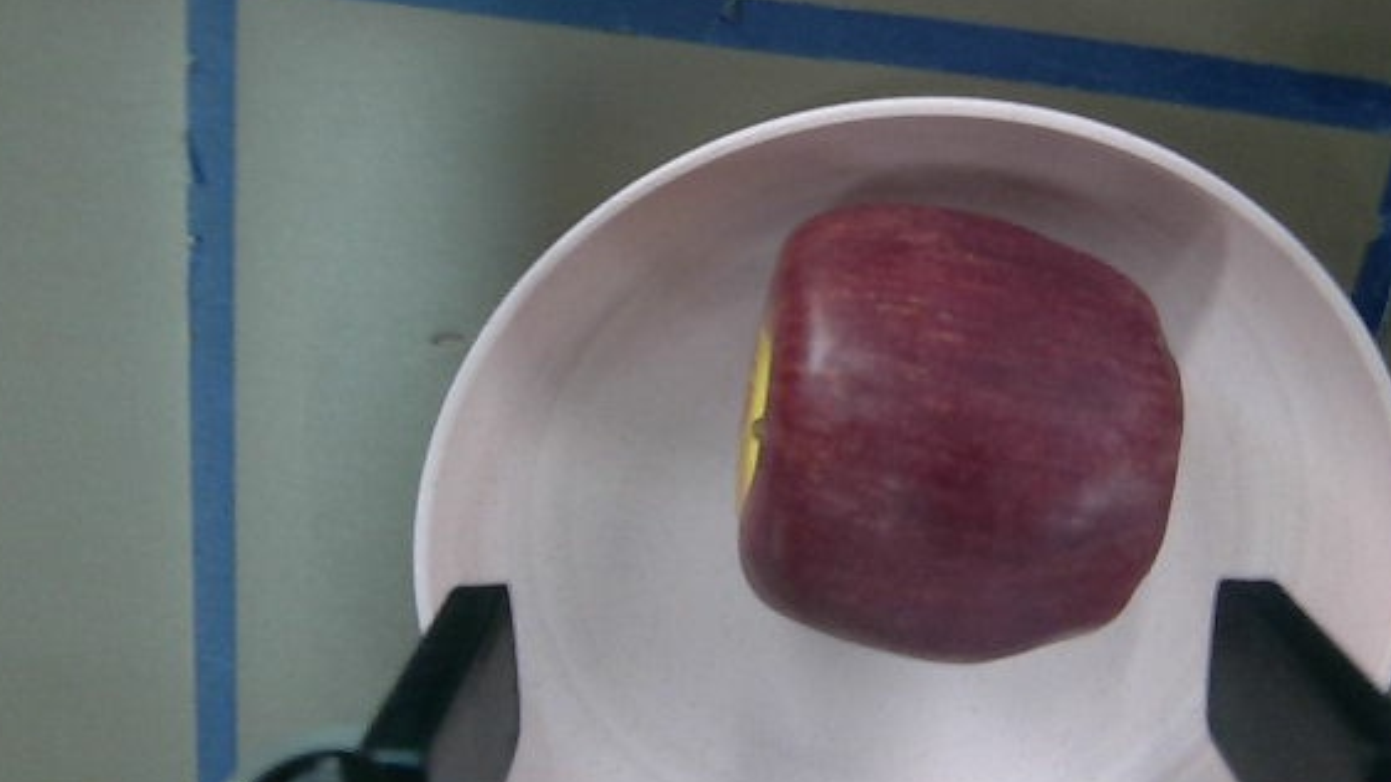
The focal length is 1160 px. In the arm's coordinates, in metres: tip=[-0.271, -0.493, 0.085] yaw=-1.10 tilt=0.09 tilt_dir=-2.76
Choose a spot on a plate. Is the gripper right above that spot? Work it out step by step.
Plate: pixel (736, 773)
Where the gripper would land: (855, 577)
Gap right in the image ≈ -0.023 m
Gap up in the image ≈ -0.088 m
Image right, in the arm's axes = (cos(yaw), sin(yaw)) = (cos(-1.10), sin(-1.10)) = (0.454, -0.891)
Image up, in the arm's axes = (-sin(yaw), cos(yaw)) = (0.891, 0.454)
Move = gap right · image right + gap up · image up = -0.023 · (0.454, -0.891) + (-0.088) · (0.891, 0.454) = (-0.089, -0.019) m
Goal = tip + move = (-0.271, -0.493) + (-0.089, -0.019) = (-0.360, -0.512) m
Distance to move = √((-0.089)² + (-0.019)²) = 0.091 m
Lined up (within 0.02 m)? 0.091 ≥ 0.02, so no
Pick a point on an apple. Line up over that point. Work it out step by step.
Apple: pixel (966, 414)
Where the gripper would land: (855, 577)
Gap right in the image ≈ 0.016 m
Gap up in the image ≈ 0.024 m
Image right, in the arm's axes = (cos(yaw), sin(yaw)) = (cos(-1.10), sin(-1.10)) = (0.454, -0.891)
Image up, in the arm's axes = (-sin(yaw), cos(yaw)) = (0.891, 0.454)
Move = gap right · image right + gap up · image up = 0.016 · (0.454, -0.891) + 0.024 · (0.891, 0.454) = (0.029, -0.003) m
Goal = tip + move = (-0.271, -0.493) + (0.029, -0.003) = (-0.242, -0.496) m
Distance to move = √(0.029² + (-0.003)²) = 0.029 m
Lined up already (within 0.02 m)? 0.029 ≥ 0.02, so no
